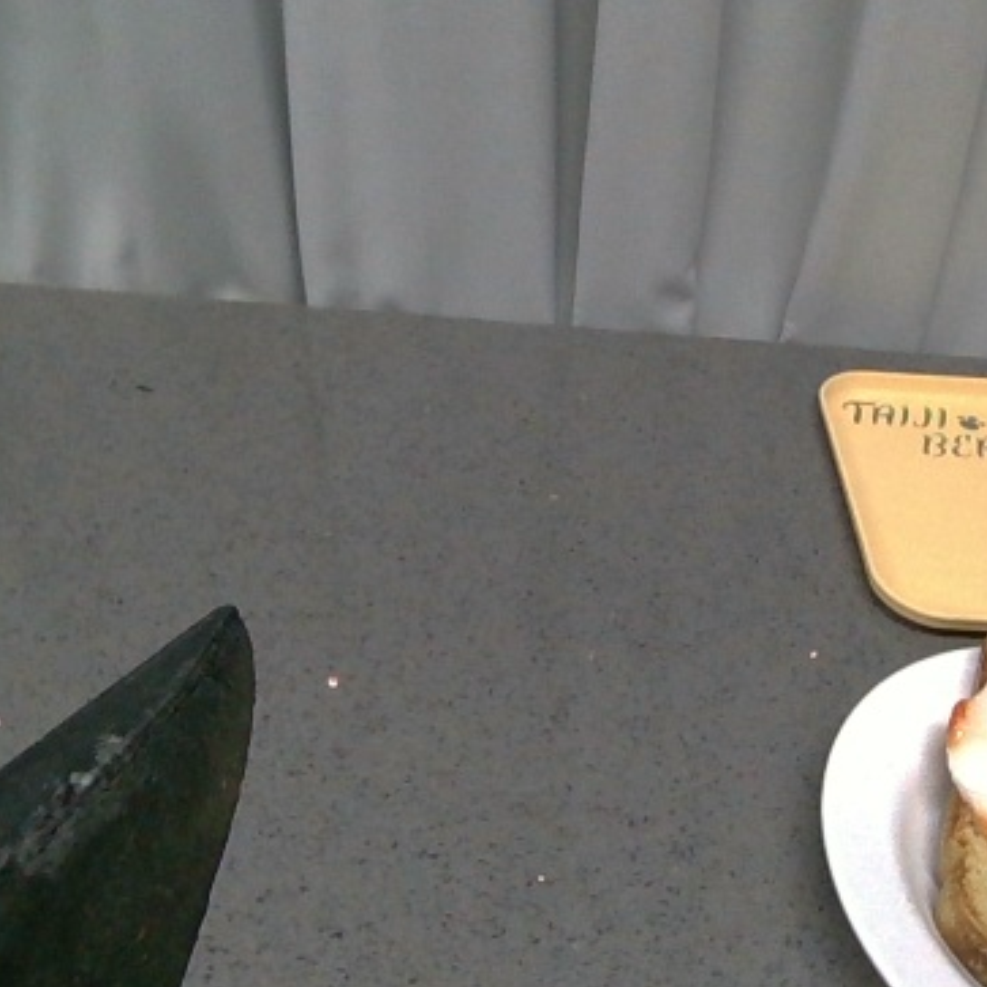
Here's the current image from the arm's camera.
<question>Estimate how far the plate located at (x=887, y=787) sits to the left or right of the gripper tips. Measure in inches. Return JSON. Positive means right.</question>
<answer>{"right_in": 3.9}</answer>
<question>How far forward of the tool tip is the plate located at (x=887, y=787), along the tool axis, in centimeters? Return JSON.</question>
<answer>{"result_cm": 20.7}</answer>
